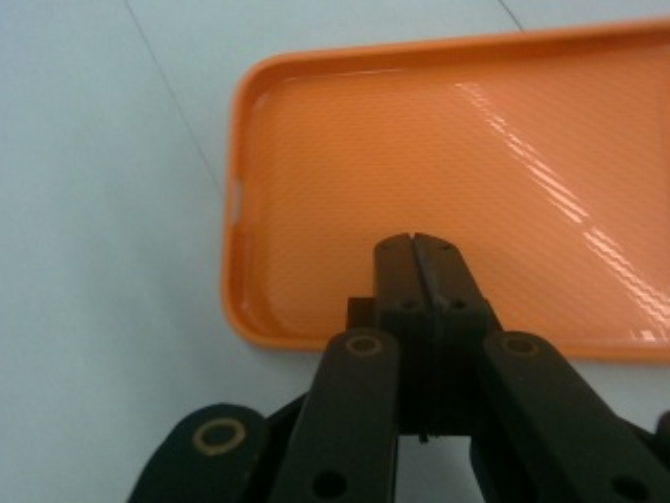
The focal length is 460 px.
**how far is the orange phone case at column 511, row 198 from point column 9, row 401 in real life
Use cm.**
15.0 cm

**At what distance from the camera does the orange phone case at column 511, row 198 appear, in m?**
0.108 m

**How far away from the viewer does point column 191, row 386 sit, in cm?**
12.4 cm

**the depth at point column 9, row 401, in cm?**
13.7 cm

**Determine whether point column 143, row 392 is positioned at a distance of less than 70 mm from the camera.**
no

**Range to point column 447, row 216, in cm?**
11.2 cm

